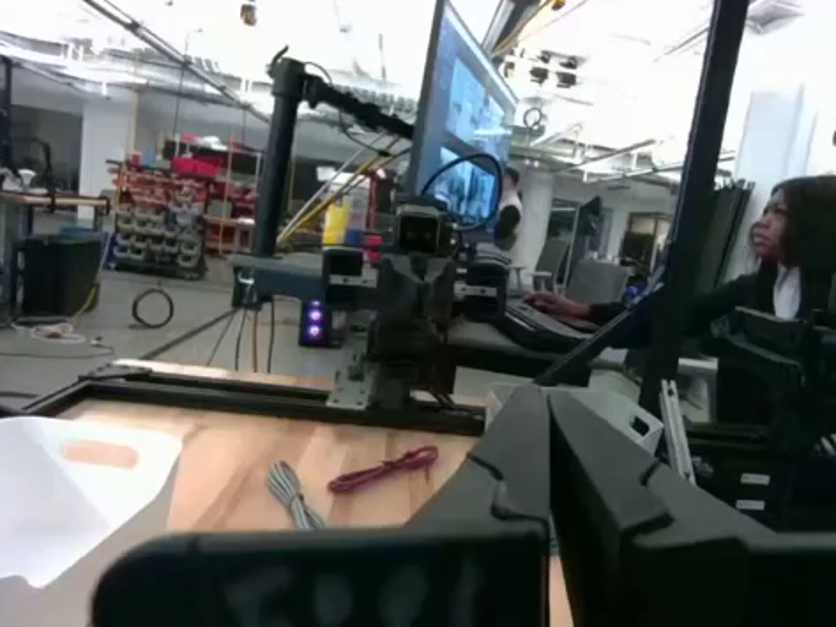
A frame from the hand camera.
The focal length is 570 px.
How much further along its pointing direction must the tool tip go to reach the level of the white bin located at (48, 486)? Approx. 23.0 centimeters.
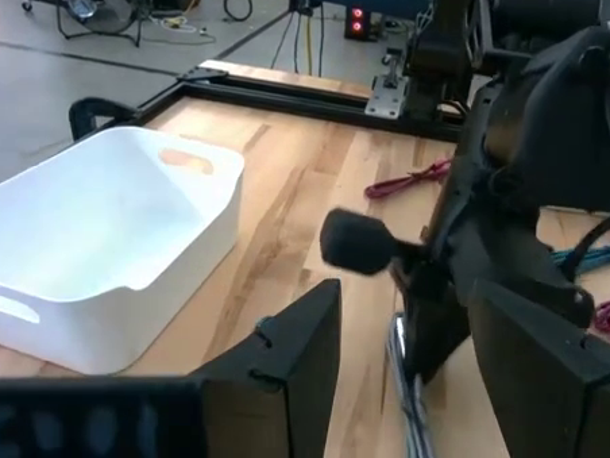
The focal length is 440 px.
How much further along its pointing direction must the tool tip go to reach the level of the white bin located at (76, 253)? Approx. 24.5 centimeters.
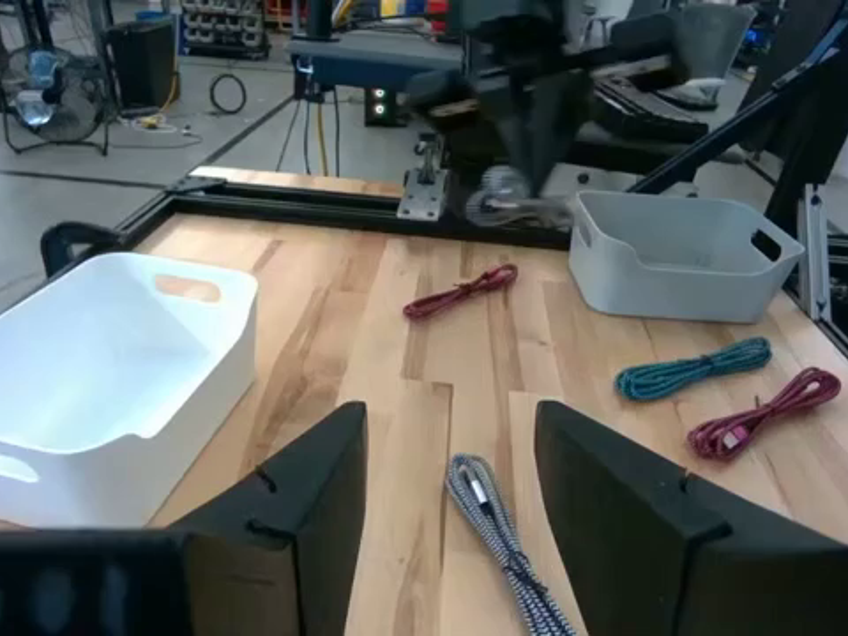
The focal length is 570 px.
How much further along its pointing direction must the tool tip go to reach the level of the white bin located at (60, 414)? Approx. 26.1 centimeters.
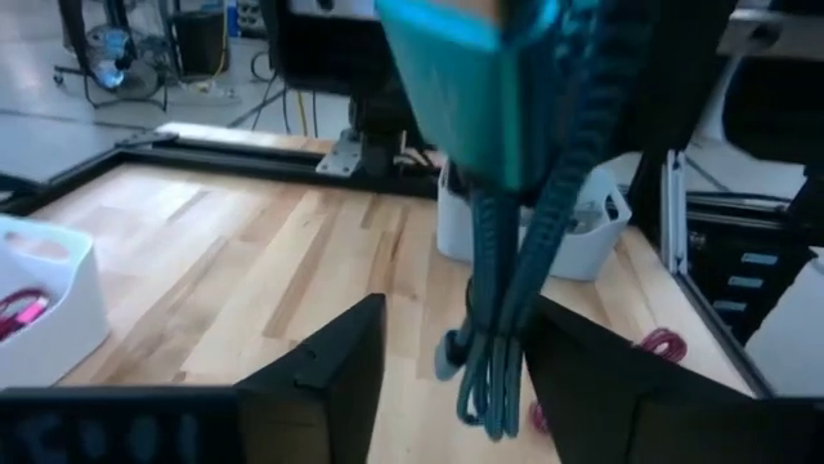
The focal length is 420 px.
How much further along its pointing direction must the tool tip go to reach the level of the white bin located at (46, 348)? Approx. 13.6 centimeters.
